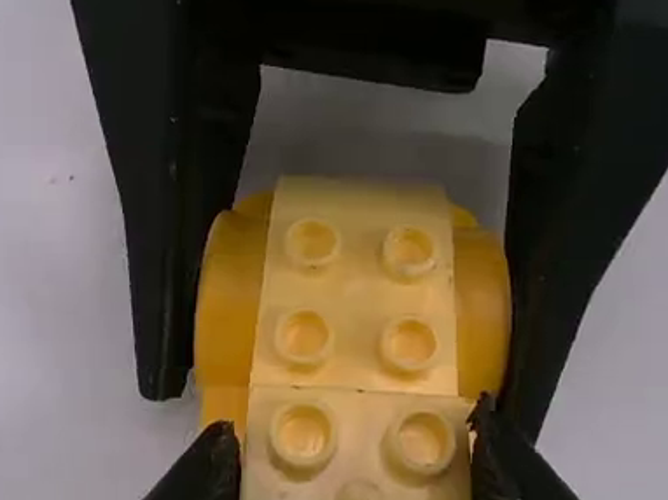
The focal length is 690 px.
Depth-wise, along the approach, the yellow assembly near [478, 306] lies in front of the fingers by 2.2 cm.
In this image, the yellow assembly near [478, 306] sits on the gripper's right.
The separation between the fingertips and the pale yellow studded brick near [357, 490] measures 0.5 cm.
